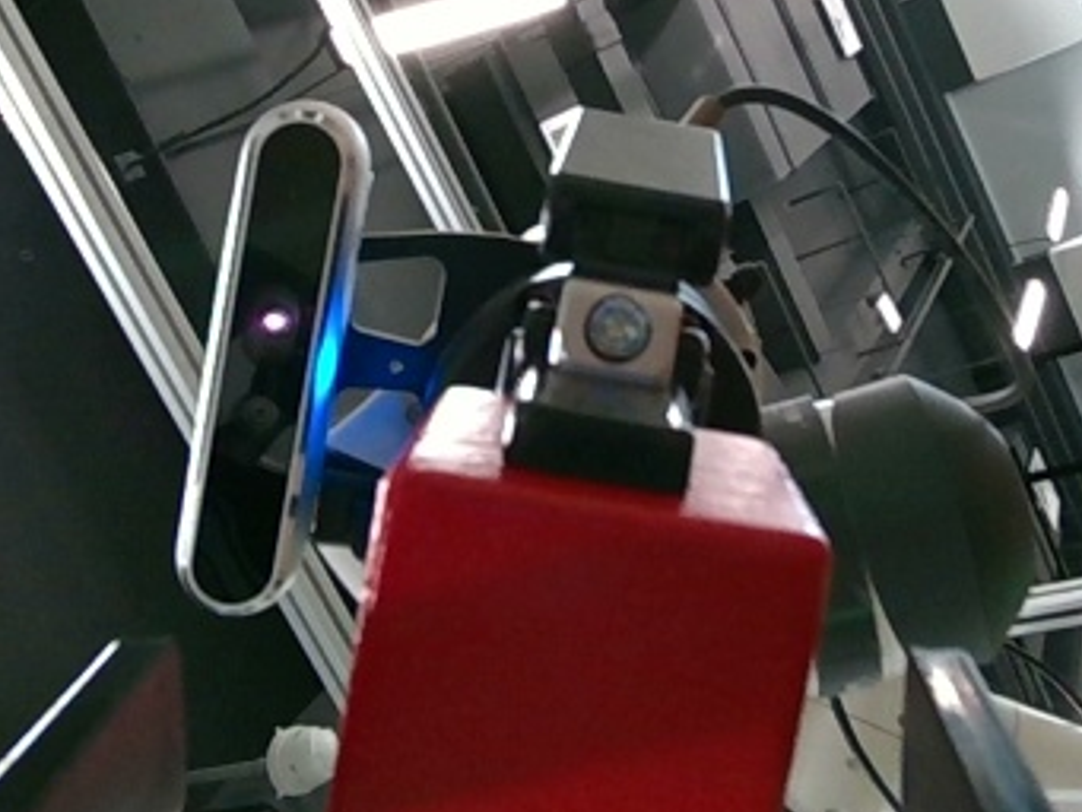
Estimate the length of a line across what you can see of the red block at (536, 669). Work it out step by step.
Actual size ~ 5.1 cm
Opposite edges: (359, 639), (797, 714)
Size in the image = sqrt((797 - 359)**2 + (714 - 639)**2) = 444 px
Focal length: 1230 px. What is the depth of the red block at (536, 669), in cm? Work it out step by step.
Distance from the camera = focal length * actual size / size in the image = 1230 * 5.1 / 444 = 14.1 cm
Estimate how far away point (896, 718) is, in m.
0.67
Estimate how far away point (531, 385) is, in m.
0.15
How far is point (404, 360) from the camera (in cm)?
24.5
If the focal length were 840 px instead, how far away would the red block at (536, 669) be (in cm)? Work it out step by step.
Distance from the camera = focal length * actual size / size in the image = 840 * 5.1 / 444 = 9.6 cm
